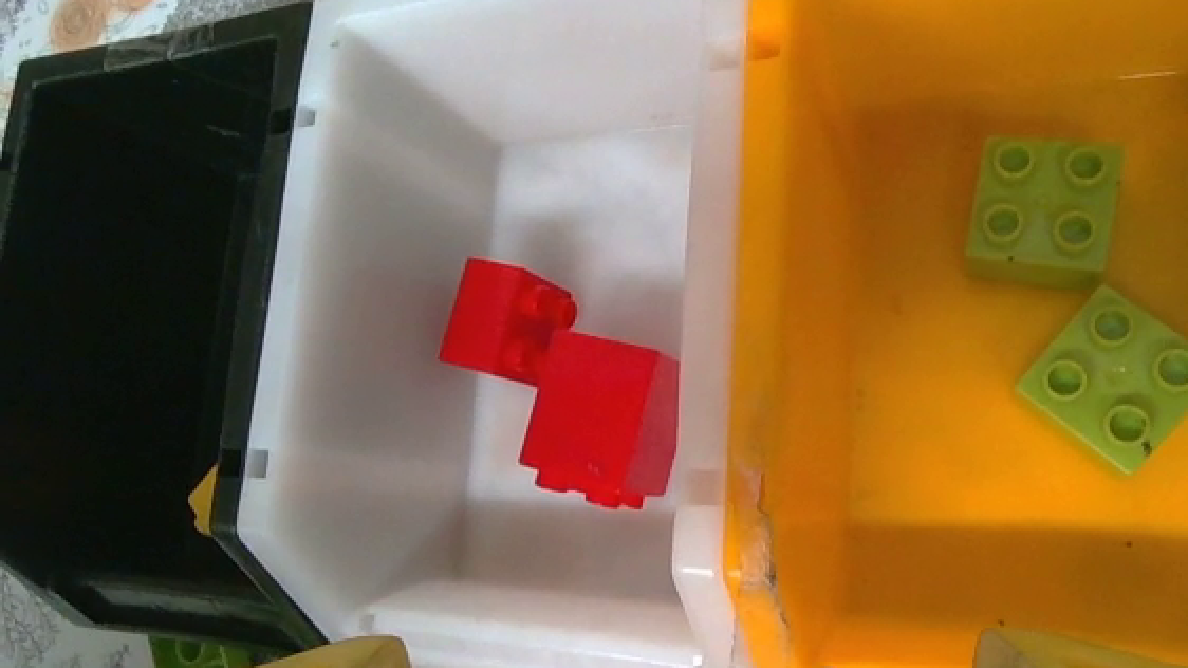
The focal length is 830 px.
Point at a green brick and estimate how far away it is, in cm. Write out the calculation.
Position in the image: (1121, 377)
Edge pixels: (1062, 331), (1177, 424)
Size in the image = √((1177 - 1062)² + (424 - 331)²) = 148 px
True size ≈ 3.1 cm
Distance from the camera = focal length · true size / size in the image = 830 · 3.1 / 148 = 17.4 cm
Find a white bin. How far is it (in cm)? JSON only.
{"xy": [533, 113], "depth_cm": 25.4}
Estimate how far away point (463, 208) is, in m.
0.26
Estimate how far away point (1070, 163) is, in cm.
19.6
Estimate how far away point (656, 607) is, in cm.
21.6
